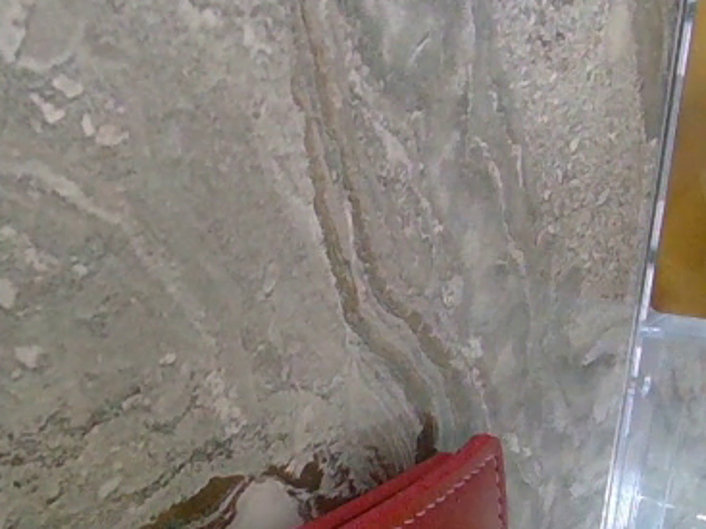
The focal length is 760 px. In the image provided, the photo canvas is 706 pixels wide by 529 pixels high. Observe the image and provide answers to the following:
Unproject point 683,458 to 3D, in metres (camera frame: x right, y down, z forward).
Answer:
(0.096, 0.057, 0.230)

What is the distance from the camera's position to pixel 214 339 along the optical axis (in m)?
0.088

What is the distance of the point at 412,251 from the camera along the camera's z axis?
119mm

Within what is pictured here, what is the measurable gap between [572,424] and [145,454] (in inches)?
5.19

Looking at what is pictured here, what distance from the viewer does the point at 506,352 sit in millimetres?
152

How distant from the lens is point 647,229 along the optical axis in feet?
0.669

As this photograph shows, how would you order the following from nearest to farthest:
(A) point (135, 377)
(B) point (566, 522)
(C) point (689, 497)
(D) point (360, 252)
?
1. (A) point (135, 377)
2. (D) point (360, 252)
3. (B) point (566, 522)
4. (C) point (689, 497)

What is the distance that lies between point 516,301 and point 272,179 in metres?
0.075

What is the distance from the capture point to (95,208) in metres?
0.072

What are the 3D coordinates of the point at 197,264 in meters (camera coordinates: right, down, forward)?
(-0.018, 0.000, 0.084)

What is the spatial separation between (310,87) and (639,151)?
119 mm

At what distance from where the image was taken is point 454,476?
12.5 cm

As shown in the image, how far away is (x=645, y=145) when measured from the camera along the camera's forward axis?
0.628ft

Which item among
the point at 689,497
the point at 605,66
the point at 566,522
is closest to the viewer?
the point at 605,66

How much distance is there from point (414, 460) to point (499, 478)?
0.74 inches

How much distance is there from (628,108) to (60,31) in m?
0.142

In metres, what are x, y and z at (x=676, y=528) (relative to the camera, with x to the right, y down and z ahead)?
(0.097, 0.080, 0.236)

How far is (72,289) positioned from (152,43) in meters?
0.026

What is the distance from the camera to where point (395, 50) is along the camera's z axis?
0.350ft

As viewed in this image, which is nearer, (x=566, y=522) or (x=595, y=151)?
(x=595, y=151)

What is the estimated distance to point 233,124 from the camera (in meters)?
0.085

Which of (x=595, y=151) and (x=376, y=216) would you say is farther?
(x=595, y=151)

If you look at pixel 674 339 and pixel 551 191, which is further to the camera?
pixel 674 339
